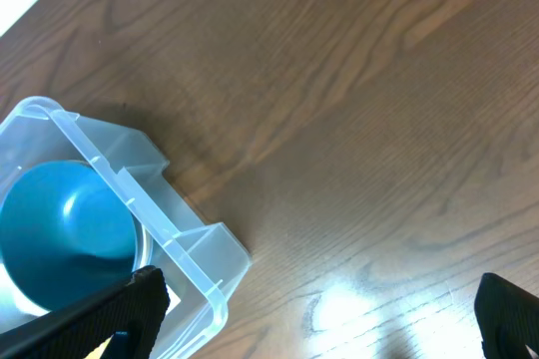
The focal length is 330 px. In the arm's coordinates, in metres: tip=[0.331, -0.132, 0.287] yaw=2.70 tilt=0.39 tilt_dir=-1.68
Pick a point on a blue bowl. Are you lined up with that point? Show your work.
Blue bowl: pixel (67, 224)
Going straight down, the gripper lands at: (351, 193)
Offset right in the image ≈ -0.356 m
Offset up in the image ≈ -0.043 m
Image right, in the arm's axes = (cos(yaw), sin(yaw)) = (cos(2.70), sin(2.70)) = (-0.904, 0.427)
Image up, in the arm's axes = (-sin(yaw), cos(yaw)) = (-0.427, -0.904)
Move = offset right × image right + offset up × image up = -0.356 × (-0.904, 0.427) + (-0.043) × (-0.427, -0.904) = (0.340, -0.113) m
New position = tip + move = (0.331, -0.132) + (0.340, -0.113) = (0.671, -0.245) m
Length of the move = √(0.340² + (-0.113)²) = 0.358 m
Lined up (within 0.02 m)? 0.358 ≥ 0.02, so no
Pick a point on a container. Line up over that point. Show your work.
Container: pixel (198, 253)
Going straight down, the gripper lands at: (351, 193)
Offset right in the image ≈ -0.145 m
Offset up in the image ≈ -0.052 m
Image right, in the arm's axes = (cos(yaw), sin(yaw)) = (cos(2.70), sin(2.70)) = (-0.904, 0.427)
Image up, in the arm's axes = (-sin(yaw), cos(yaw)) = (-0.427, -0.904)
Move = offset right × image right + offset up × image up = -0.145 × (-0.904, 0.427) + (-0.052) × (-0.427, -0.904) = (0.153, -0.015) m
New position = tip + move = (0.331, -0.132) + (0.153, -0.015) = (0.484, -0.147) m
Length of the move = √(0.153² + (-0.015)²) = 0.154 m
Lined up before the move (within 0.02 m)? 0.154 ≥ 0.02, so no
